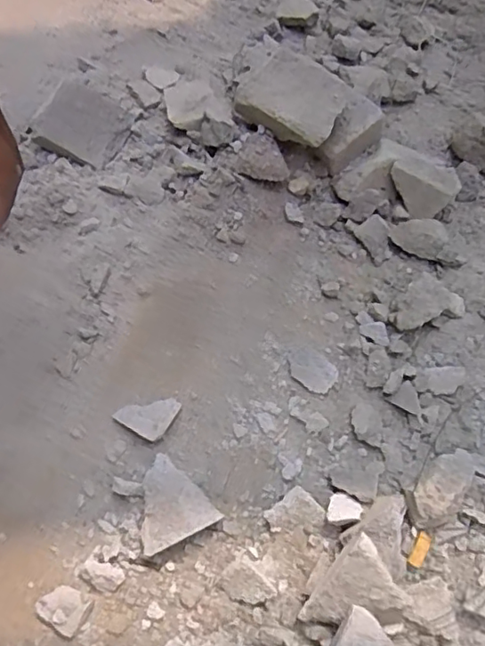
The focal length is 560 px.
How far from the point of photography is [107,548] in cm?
45.6

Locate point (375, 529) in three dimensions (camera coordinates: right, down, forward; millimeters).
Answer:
(99, 153, 417)

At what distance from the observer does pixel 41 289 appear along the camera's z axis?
53.9cm

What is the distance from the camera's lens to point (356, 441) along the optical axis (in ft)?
1.583

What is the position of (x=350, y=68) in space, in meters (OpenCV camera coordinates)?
(0.123, -0.292, 0.624)

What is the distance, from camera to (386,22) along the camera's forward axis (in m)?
0.671

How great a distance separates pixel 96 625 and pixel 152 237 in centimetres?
33.1

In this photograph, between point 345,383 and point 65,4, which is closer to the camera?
point 345,383

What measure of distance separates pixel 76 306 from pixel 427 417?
33.3 centimetres

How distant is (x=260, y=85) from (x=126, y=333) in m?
0.264

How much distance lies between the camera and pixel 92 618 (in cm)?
44.1

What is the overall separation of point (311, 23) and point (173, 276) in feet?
1.179

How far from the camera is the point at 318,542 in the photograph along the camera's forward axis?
44.5 centimetres

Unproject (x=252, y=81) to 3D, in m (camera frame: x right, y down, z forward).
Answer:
(0.009, -0.229, 0.520)

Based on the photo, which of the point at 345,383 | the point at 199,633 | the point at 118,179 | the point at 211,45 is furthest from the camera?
the point at 211,45

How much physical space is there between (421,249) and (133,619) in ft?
1.319

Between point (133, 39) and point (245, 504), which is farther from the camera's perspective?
point (133, 39)

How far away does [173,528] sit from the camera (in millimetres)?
439

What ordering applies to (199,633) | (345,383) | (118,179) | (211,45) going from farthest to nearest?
(211,45) > (118,179) > (345,383) > (199,633)

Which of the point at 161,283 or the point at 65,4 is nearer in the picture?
the point at 161,283

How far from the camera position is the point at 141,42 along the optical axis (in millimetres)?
664

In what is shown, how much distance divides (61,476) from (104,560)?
0.076m

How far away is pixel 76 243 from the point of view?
54.8 centimetres
